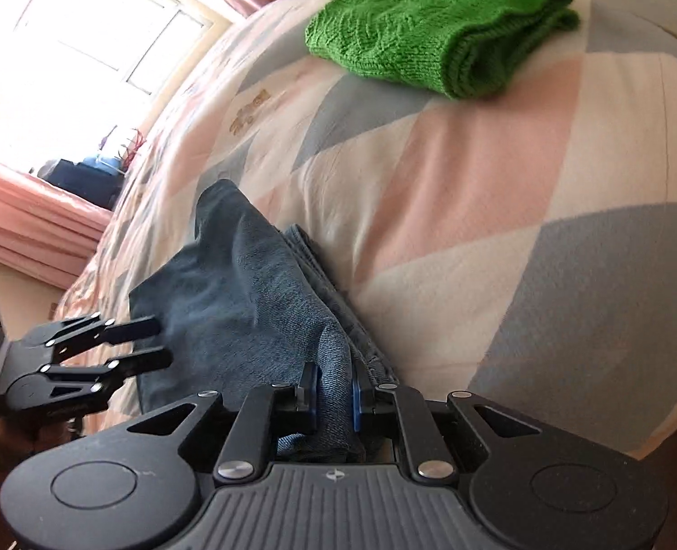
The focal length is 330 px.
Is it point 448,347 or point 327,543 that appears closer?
point 327,543

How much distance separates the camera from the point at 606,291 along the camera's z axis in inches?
4.65

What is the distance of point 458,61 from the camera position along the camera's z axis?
178 millimetres

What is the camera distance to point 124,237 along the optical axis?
2.877 ft

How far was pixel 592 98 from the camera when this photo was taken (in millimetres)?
146

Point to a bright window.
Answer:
[82,43]

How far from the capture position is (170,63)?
199.7cm

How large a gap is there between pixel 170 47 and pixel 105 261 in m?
1.980

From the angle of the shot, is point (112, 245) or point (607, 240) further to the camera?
point (112, 245)

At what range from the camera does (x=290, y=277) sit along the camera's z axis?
0.183m

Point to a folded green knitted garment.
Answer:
[435,38]

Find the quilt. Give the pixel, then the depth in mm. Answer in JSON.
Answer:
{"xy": [498, 205], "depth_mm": 173}

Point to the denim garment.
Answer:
[249, 300]

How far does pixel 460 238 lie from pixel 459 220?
1.3 cm

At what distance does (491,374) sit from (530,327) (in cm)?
2.9

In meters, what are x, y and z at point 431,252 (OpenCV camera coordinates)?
(0.055, -0.014, 0.195)

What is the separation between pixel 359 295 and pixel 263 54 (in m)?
0.496

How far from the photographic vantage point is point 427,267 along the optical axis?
0.194 m

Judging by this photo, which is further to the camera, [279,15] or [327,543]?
[279,15]

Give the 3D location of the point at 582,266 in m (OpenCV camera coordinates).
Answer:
(0.114, -0.005, 0.128)

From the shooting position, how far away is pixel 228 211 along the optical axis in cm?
23.4
